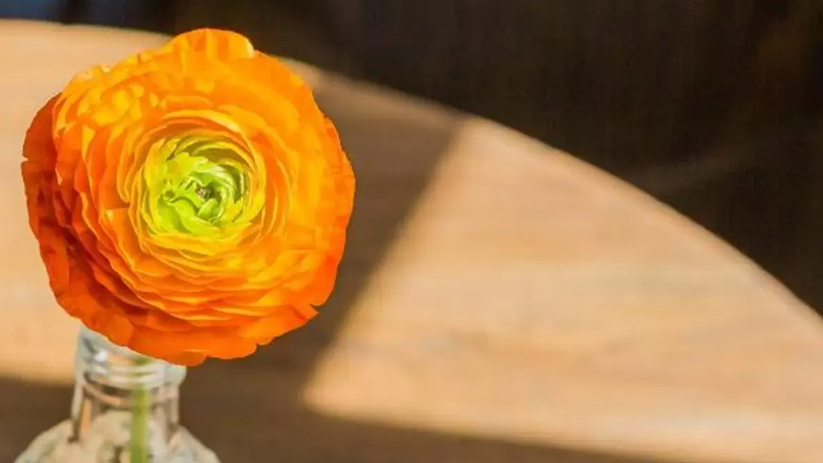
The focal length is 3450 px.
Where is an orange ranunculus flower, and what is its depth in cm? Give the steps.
Position in the image: (186, 197)
Opposite edges: (40, 114), (333, 281)
Apparent span = √((333 − 40)² + (281 − 114)²) = 337 px
True span ≈ 7.9 cm
Depth = focal length × true span ÷ apparent span = 3450 × 7.9 ÷ 337 = 80.9 cm
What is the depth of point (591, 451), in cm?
111.7
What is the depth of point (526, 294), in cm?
118.4
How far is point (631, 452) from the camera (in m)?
1.117
